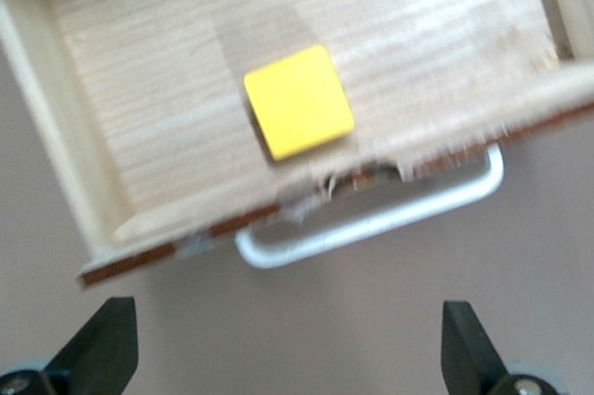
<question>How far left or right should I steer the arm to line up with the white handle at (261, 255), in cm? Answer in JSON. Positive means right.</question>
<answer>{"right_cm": -2.8}</answer>
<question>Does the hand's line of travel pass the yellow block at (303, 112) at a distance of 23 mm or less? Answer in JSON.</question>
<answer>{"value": false}</answer>
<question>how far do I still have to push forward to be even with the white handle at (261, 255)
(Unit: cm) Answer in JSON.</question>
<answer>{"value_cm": 14.5}</answer>
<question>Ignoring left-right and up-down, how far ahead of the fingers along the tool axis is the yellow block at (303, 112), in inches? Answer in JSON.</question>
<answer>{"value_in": 5.0}</answer>
